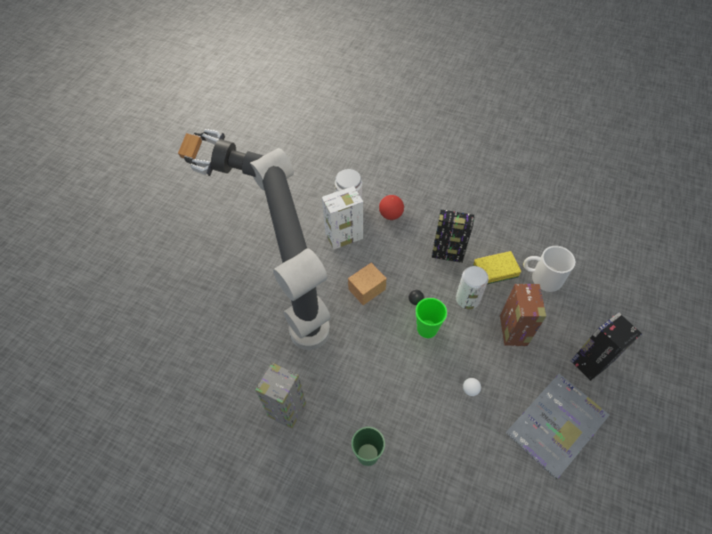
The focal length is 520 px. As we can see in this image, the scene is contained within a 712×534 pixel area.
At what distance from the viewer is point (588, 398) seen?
127.2 cm

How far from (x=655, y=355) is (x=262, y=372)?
1.008 metres

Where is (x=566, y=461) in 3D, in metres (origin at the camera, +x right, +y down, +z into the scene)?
(0.481, 0.444, 1.192)

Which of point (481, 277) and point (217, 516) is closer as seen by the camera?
point (217, 516)

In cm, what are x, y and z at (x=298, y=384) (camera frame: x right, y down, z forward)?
(-12.7, 26.0, 115.1)

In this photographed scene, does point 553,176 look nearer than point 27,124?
Yes

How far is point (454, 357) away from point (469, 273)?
219mm

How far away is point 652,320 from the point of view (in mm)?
1397

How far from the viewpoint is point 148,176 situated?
1701 mm

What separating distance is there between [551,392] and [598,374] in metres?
0.131

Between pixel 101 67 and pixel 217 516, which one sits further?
pixel 101 67

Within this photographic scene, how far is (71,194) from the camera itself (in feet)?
5.455

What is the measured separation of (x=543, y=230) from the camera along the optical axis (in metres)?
1.566

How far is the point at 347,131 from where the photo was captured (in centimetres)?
180.7

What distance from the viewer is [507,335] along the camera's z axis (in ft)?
4.361

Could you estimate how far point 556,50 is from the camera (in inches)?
80.37

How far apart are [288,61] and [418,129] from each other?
61.2 centimetres
